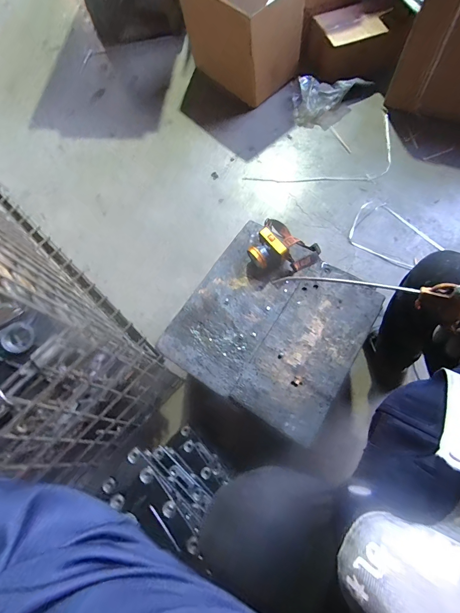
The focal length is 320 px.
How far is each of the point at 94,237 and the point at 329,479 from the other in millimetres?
1035

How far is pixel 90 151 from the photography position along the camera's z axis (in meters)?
1.19

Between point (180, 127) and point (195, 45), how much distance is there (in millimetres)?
339

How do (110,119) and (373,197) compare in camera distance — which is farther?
(110,119)

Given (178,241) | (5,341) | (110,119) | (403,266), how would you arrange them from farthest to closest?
(110,119), (178,241), (403,266), (5,341)

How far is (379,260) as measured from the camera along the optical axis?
0.94 m

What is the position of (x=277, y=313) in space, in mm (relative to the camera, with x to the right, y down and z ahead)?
(101, 11, 660)

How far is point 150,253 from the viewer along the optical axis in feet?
3.59

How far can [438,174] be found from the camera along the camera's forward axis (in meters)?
0.94

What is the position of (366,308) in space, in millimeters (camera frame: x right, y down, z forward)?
(284, 1, 636)

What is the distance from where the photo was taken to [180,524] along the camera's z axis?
1.658 feet

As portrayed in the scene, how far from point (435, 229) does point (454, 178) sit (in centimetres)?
17.7

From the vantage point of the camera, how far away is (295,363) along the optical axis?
24.49 inches

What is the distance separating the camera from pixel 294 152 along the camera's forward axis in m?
1.09

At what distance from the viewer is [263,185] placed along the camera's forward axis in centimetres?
108.8

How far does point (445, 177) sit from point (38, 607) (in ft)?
4.03

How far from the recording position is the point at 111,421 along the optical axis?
2.102ft

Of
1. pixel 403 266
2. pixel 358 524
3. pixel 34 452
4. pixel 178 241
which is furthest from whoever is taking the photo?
pixel 178 241

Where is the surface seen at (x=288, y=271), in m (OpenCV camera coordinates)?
(0.129, -0.080, 0.680)

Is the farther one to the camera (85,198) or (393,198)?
(85,198)

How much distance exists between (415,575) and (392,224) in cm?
100.5

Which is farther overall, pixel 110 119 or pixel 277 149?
pixel 110 119

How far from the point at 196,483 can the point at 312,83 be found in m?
1.27
